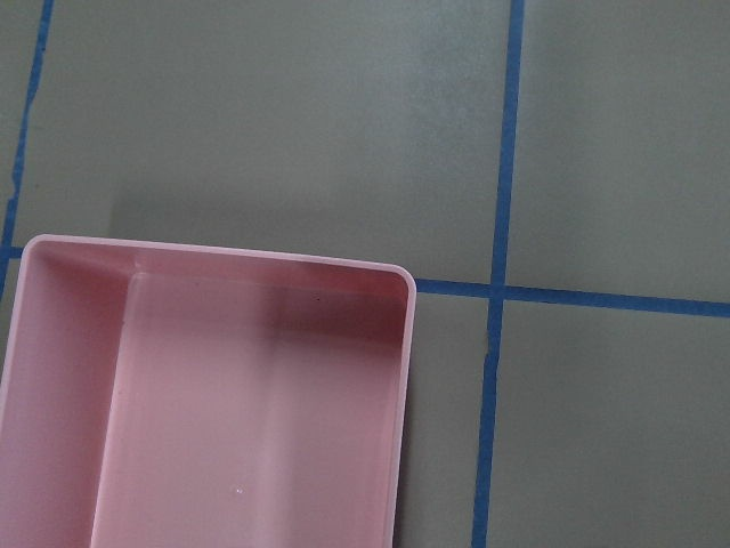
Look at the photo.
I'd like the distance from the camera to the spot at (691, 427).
14.3 in

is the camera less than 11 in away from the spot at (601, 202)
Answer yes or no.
no

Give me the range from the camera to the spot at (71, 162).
17.6 in

